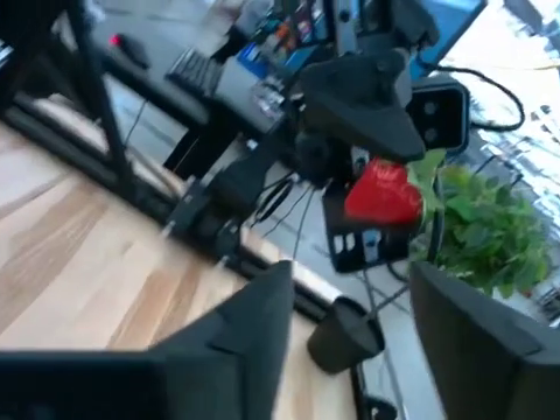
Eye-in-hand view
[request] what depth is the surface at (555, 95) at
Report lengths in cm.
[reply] Roughly 357.1 cm.
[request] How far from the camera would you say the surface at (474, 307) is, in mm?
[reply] 71 mm.
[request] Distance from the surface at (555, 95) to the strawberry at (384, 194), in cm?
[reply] My estimate is 453.4 cm.
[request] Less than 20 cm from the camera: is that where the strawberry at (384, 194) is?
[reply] yes
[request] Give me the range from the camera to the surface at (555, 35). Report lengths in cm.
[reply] Close to 333.7 cm.
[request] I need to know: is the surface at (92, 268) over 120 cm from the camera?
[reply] no
